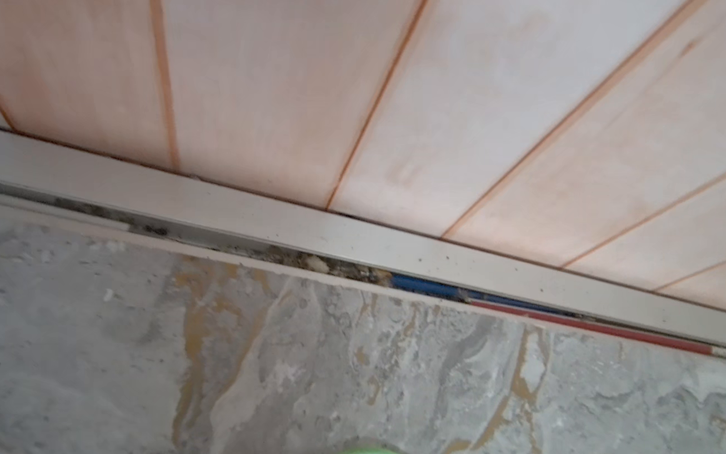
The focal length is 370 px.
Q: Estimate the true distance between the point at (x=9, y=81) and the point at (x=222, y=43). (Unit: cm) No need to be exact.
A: Approx. 8 centimeters
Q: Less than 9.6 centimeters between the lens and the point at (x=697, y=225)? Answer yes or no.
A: No
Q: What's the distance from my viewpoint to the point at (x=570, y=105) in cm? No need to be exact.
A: Approx. 13 centimeters
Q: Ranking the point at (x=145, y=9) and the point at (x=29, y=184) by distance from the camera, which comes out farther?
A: The point at (x=29, y=184)
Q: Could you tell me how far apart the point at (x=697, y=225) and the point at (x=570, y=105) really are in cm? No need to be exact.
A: Approx. 10 centimeters
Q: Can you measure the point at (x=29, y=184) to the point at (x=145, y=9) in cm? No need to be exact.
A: Approx. 8 centimeters
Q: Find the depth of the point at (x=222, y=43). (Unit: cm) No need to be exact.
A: Approx. 11 centimeters
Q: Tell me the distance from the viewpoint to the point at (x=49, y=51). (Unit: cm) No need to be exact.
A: Approx. 11 centimeters
